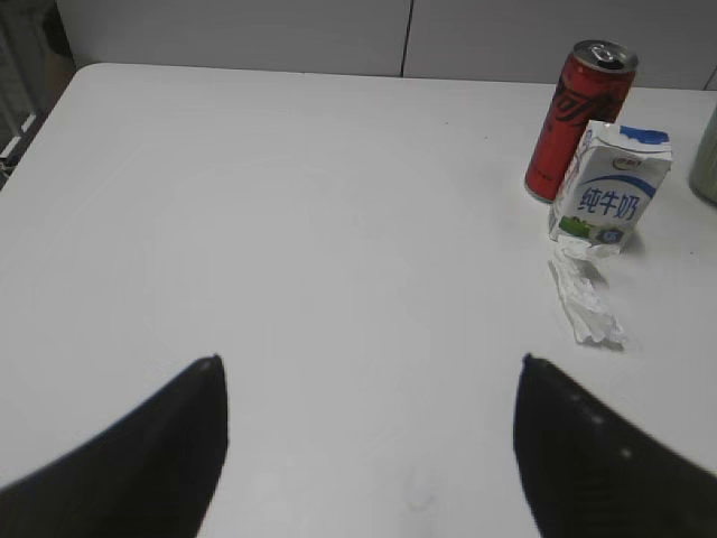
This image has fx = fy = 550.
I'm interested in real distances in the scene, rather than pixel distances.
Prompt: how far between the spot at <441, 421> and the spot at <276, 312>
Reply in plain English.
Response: About 147 millimeters apart.

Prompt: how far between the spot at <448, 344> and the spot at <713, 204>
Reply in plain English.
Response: About 342 millimeters apart.

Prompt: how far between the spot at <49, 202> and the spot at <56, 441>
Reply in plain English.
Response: About 243 millimeters apart.

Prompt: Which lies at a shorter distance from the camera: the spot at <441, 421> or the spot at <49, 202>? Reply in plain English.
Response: The spot at <441, 421>, I think.

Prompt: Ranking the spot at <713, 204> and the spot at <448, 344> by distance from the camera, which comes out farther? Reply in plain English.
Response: The spot at <713, 204> lies farther out.

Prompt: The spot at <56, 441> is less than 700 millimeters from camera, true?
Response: yes

